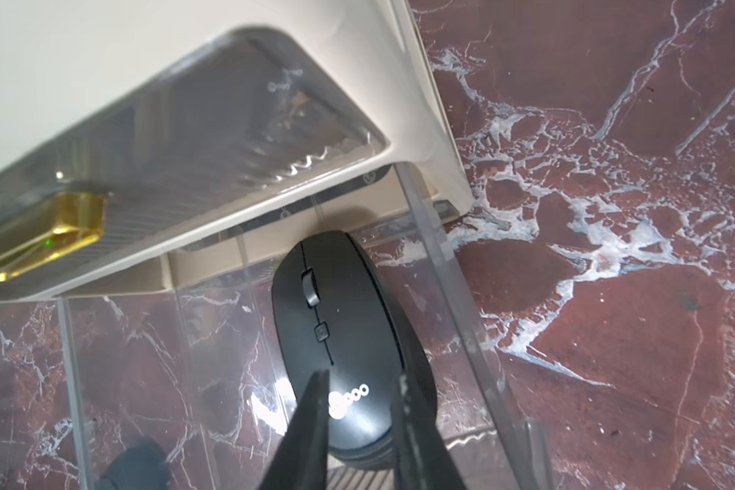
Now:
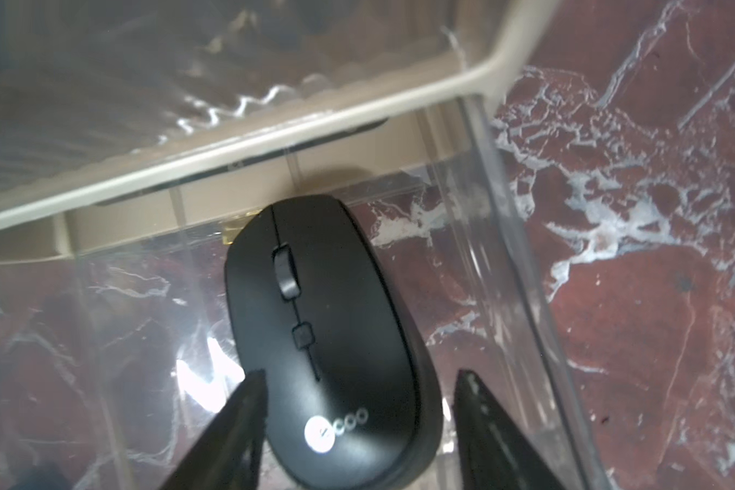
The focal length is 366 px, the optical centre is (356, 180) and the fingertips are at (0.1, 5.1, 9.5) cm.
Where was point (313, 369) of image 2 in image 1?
[329, 356]
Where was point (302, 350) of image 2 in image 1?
[321, 342]
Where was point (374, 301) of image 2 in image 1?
[373, 308]
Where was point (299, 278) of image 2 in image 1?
[319, 291]
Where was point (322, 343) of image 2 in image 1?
[334, 336]
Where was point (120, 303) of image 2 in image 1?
[203, 311]
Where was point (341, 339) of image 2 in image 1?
[348, 335]
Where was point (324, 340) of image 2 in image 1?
[336, 335]
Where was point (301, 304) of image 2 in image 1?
[320, 309]
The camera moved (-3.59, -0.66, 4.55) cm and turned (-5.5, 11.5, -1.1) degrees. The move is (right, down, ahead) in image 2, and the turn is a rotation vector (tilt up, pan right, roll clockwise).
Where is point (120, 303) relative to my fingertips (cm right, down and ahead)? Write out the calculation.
In image 1: (203, 311)
Lens distortion: small, but non-square pixels can throw off triangulation
Depth by eye: about 26.1 cm
Right of the camera: about -16.9 cm
Down from the camera: about 8.2 cm
Offset = (right, down, depth) - fingertips = (-16.9, 8.2, 26.1) - (0.1, 5.1, 9.5) = (-17.0, 3.1, 16.6) cm
Would closing now pinch that exact spot? no
